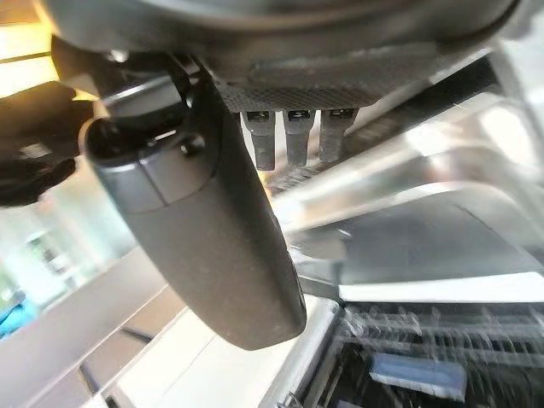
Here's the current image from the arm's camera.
1. what is distance of the surface at (69, 58) to the camera
I need it in m.
Maybe 0.046 meters.
2. Range to the surface at (312, 104) in m?
0.078 meters from the camera.
3. How much farther from the viewer is the surface at (527, 192) than the surface at (498, 56) in m?
By about 0.046 meters.
